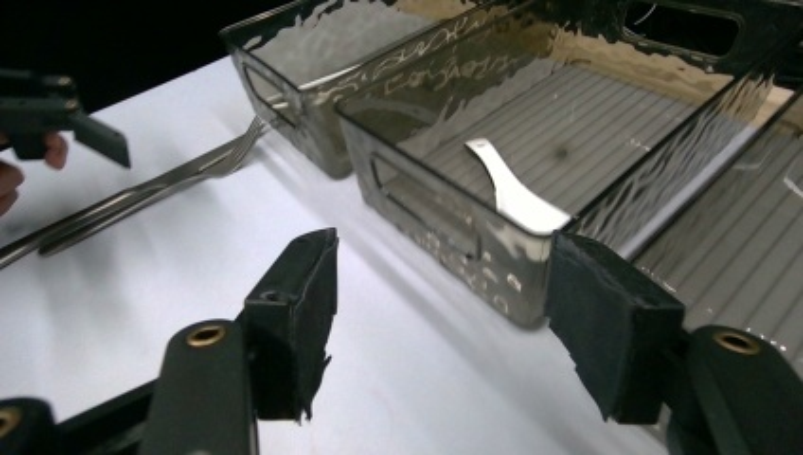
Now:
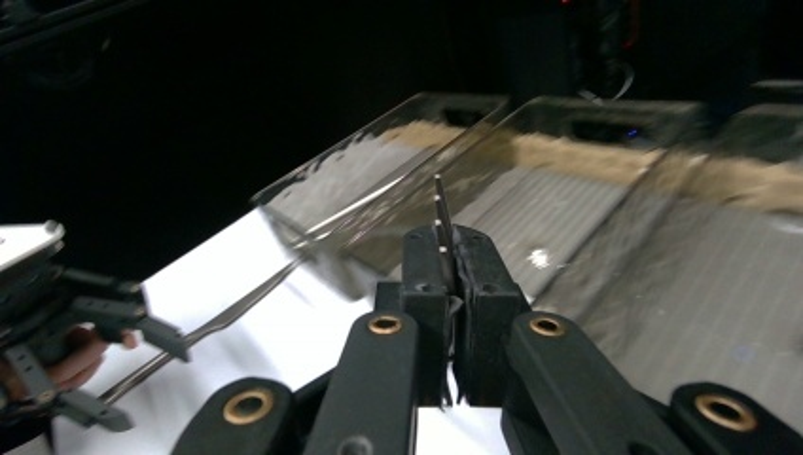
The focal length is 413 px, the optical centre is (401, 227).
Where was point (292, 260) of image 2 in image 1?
[264, 122]
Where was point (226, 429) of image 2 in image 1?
on the gripper
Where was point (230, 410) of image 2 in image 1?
on the gripper
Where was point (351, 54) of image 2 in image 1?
out of view
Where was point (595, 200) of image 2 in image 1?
[640, 109]
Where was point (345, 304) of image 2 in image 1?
[325, 182]
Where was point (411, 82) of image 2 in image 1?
out of view
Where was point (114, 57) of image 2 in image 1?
out of view
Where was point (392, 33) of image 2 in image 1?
out of view
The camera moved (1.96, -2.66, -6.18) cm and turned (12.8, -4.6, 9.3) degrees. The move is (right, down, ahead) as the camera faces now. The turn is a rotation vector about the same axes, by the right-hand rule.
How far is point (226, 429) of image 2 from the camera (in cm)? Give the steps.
Same point in image 1: it moves with the camera, so can't triangulate
Depth ≈ 5.1 cm
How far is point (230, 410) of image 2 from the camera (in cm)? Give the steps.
Same point in image 1: it moves with the camera, so can't triangulate
Depth ≈ 5.4 cm
